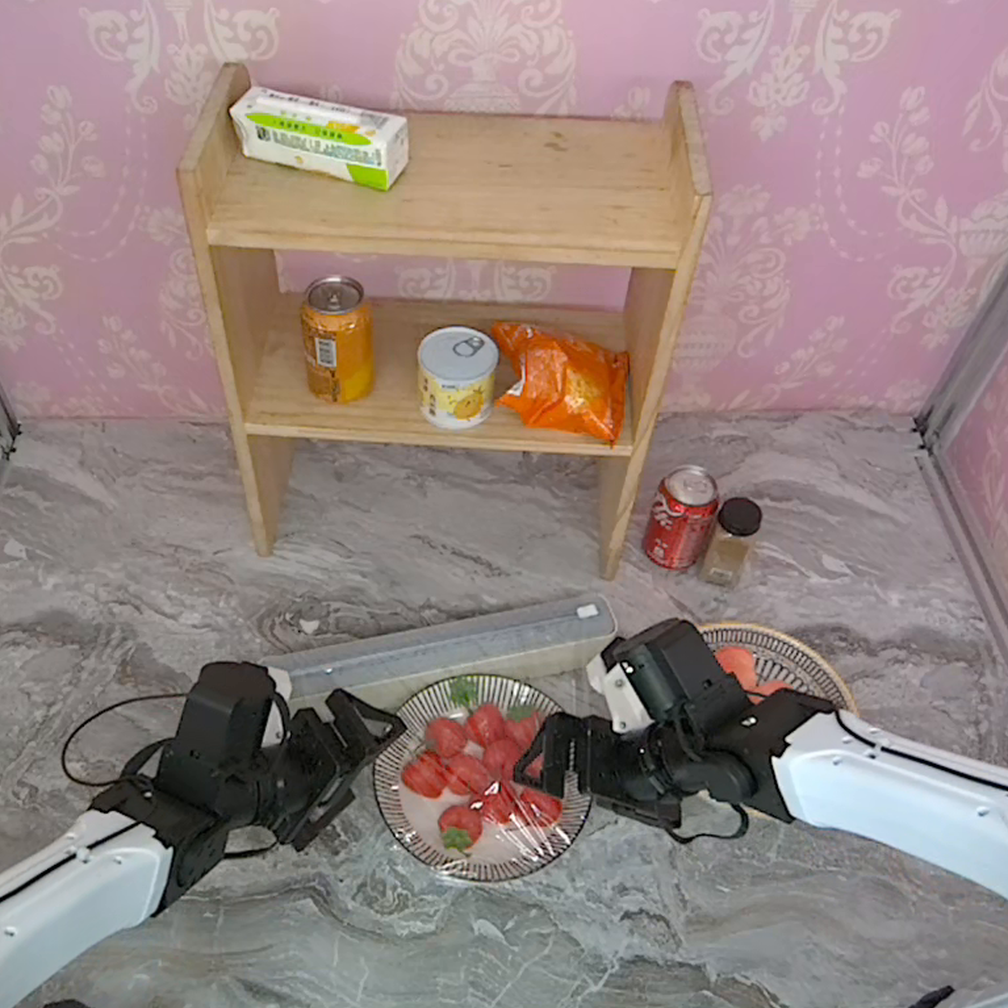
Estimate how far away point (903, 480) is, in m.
1.179
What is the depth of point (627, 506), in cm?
98.3
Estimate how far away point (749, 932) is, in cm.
84.8
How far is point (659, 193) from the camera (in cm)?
80.5
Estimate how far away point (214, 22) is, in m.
0.883
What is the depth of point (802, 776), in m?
0.607
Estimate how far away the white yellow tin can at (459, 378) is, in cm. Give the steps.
Edge pixels: (459, 325), (459, 430)
Actual size: about 9.9 cm
Size in pixels = 430 - 325 = 105 px
Focal length: about 980 px
Distance from the camera = focal length * actual size / size in pixels = 980 * 9.9 / 105 = 92.4 cm
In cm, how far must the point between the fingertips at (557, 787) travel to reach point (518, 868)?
7.9
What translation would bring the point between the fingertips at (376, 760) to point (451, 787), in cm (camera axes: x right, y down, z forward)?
6.8, 3.4, 3.3
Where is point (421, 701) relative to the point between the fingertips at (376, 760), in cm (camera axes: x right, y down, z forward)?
4.0, -3.8, 8.0
